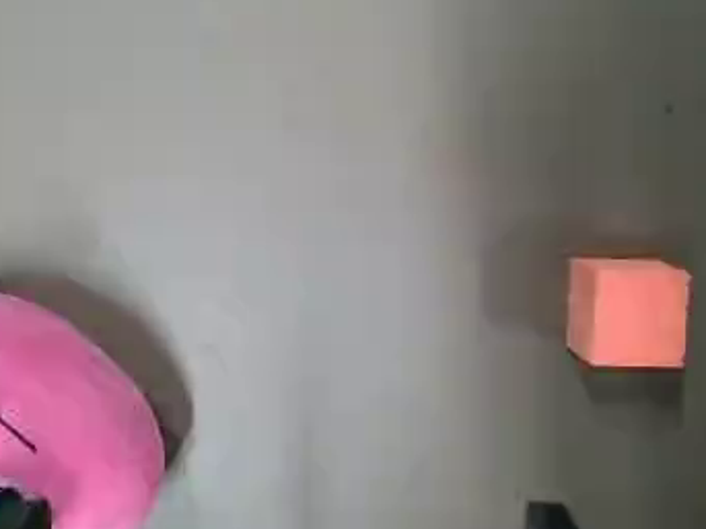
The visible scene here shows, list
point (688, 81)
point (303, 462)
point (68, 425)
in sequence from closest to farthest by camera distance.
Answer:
point (68, 425) → point (688, 81) → point (303, 462)

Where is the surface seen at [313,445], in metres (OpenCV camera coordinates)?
(-0.029, 0.133, 0.589)

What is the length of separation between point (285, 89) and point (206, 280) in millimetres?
146

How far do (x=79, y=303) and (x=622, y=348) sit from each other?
37.6 cm

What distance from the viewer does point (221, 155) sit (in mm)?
559

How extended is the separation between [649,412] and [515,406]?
97 mm

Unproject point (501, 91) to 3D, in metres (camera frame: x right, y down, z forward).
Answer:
(0.102, -0.119, 0.551)

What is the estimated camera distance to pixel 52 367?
19.38 inches

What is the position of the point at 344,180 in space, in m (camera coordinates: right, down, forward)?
(-0.006, -0.059, 0.561)

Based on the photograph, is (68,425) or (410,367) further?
(410,367)

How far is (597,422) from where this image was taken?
1.916 feet

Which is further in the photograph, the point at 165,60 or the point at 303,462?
the point at 303,462

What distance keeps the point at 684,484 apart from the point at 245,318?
0.343 m

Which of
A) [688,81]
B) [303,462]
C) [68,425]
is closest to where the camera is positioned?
[68,425]

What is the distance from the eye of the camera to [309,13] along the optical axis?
544mm

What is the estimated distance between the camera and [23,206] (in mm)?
566

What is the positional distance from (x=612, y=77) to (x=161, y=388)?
388mm

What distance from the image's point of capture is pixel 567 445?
1.925ft

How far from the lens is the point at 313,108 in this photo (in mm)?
554

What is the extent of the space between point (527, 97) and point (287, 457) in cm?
31.1

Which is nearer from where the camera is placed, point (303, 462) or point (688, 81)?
point (688, 81)

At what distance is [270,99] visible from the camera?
553mm

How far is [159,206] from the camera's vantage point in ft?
1.853
